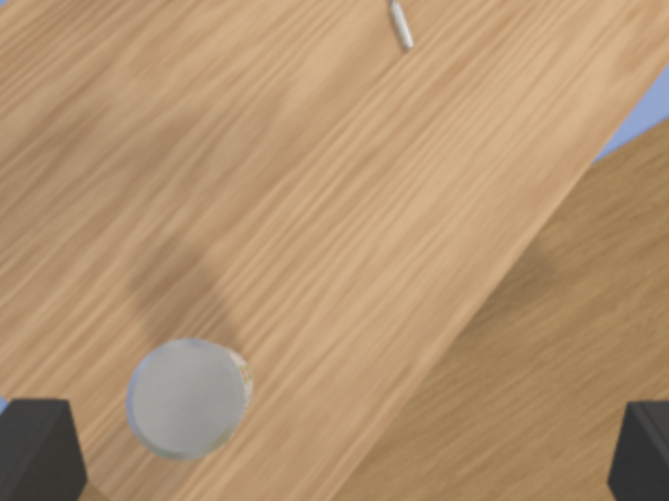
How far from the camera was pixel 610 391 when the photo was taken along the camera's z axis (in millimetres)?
1129

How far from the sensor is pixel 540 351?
1.13 m

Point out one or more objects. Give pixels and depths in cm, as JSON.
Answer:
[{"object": "plug", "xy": [402, 24], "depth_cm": 45.0}, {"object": "can", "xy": [187, 398], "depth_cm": 26.2}]

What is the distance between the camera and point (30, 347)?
38.6cm

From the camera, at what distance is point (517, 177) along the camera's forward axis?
0.45 metres

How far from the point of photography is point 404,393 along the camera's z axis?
1.331ft

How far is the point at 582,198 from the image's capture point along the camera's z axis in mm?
1199

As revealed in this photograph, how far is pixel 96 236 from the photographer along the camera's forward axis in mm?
403

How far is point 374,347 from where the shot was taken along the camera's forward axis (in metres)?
0.41

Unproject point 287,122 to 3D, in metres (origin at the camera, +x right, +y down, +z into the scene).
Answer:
(-0.035, -0.097, 0.434)

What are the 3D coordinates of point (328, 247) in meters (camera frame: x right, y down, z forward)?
(-0.005, -0.003, 0.419)

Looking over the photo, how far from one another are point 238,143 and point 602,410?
3.208ft
